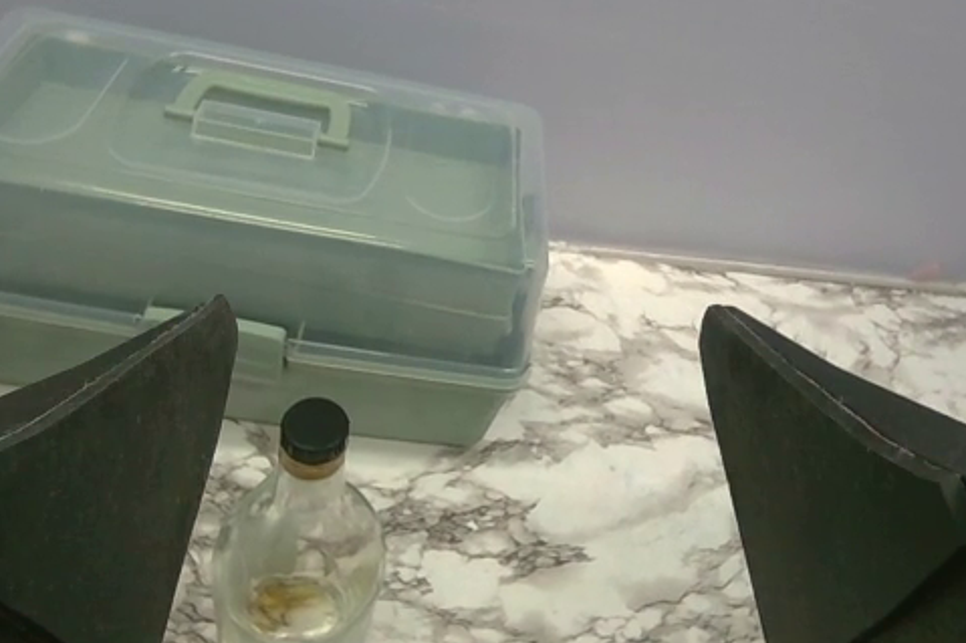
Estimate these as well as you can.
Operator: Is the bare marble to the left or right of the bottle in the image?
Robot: right
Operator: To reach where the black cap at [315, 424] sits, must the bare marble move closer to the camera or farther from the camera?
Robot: closer
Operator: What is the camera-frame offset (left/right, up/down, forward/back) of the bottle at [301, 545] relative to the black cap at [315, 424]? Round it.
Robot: left: 2 centimeters / down: 7 centimeters / forward: 4 centimeters
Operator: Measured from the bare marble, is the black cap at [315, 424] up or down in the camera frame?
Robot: up
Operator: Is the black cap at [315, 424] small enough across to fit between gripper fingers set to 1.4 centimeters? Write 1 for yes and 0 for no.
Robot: 0
